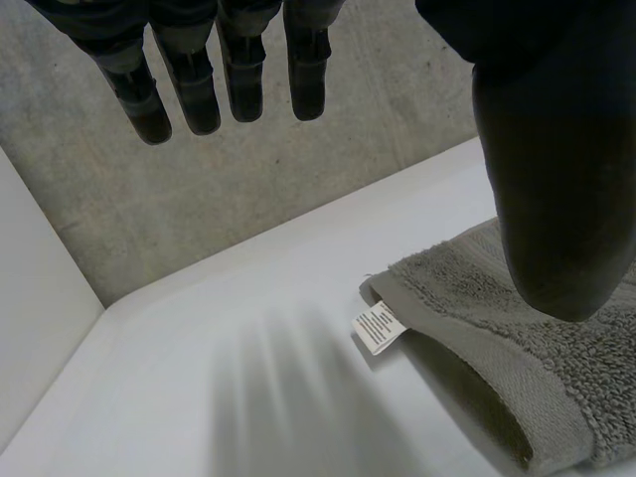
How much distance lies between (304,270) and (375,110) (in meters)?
0.36

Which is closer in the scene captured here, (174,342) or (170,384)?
(170,384)

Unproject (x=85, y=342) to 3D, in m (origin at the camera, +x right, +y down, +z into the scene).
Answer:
(-0.302, 0.130, 0.502)

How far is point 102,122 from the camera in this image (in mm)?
578

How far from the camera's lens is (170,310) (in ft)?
1.59

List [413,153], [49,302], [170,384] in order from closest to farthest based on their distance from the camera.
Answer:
1. [170,384]
2. [49,302]
3. [413,153]

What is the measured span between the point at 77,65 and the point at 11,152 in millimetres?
159

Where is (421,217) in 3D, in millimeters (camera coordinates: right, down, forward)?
(120, -29, 455)

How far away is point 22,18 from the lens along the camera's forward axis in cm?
52.7

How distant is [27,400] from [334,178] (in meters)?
0.51

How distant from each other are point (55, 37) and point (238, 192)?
328 mm

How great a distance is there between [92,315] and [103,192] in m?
0.19

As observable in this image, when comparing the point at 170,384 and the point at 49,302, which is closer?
the point at 170,384

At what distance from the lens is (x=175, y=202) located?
62.7 cm

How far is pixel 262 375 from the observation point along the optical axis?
0.926ft

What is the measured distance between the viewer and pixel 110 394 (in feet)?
1.13

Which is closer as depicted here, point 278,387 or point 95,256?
point 278,387

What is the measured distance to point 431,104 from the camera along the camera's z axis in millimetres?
690

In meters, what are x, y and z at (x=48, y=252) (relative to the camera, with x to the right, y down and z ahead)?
(-0.378, 0.015, 0.540)

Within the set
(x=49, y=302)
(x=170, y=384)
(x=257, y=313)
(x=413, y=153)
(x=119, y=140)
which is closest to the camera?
(x=170, y=384)

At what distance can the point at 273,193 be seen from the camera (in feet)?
2.17

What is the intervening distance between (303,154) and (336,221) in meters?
0.15

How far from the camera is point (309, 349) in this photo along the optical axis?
0.957ft
